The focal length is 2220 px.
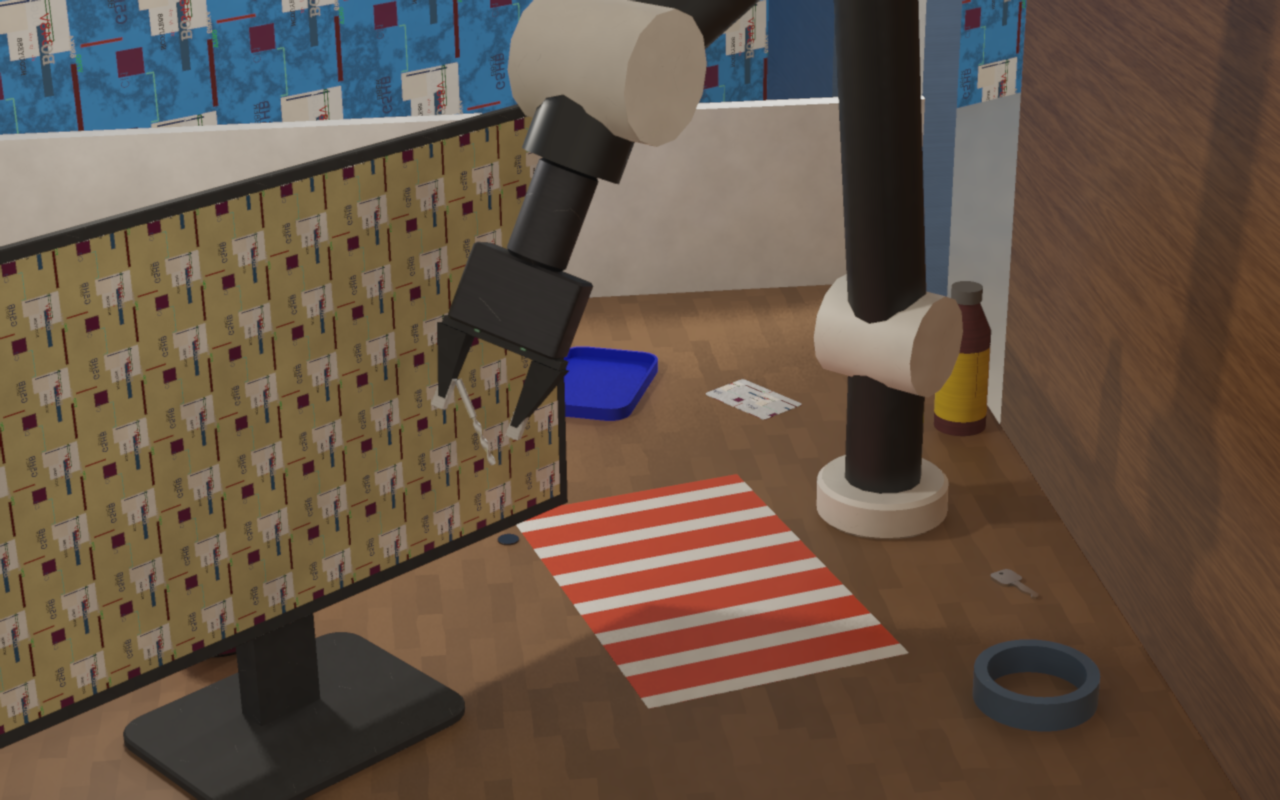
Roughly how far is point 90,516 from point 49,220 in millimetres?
966

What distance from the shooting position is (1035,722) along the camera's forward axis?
1670 millimetres

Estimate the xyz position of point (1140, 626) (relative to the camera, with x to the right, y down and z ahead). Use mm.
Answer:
(491, 222, 2177)

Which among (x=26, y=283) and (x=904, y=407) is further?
(x=904, y=407)

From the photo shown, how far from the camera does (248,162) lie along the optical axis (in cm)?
238.3

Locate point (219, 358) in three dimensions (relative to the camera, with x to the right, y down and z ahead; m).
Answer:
(-0.290, -0.029, 1.531)

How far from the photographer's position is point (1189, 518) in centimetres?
202.3

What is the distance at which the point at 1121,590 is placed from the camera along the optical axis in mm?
2229

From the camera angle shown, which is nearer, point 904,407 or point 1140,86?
point 904,407

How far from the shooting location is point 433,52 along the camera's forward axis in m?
4.543

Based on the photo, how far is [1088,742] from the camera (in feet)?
5.441

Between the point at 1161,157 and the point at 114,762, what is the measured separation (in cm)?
107.4

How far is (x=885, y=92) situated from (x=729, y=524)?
0.427 m

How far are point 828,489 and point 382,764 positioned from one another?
0.523m

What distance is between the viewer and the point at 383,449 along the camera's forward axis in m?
1.663

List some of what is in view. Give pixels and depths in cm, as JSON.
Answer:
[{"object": "tray", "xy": [606, 382], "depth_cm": 226.9}]

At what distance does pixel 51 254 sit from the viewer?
141.3cm

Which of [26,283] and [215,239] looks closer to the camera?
[26,283]
